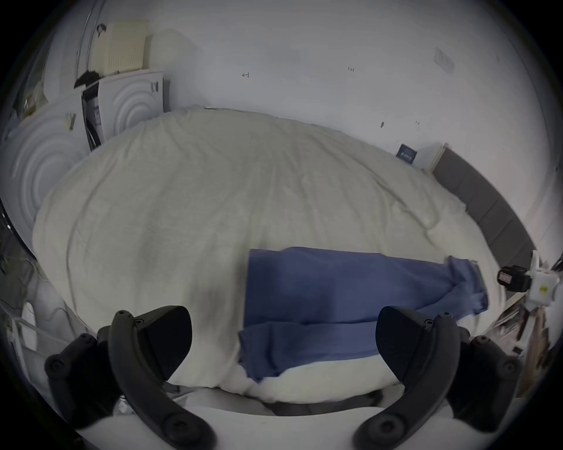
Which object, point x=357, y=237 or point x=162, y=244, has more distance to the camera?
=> point x=357, y=237
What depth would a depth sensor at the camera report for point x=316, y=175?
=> approx. 40.5 cm
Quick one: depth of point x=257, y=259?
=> approx. 19.6 cm
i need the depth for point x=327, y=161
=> approx. 48.9 cm
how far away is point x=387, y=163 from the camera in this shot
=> approx. 69.9 cm
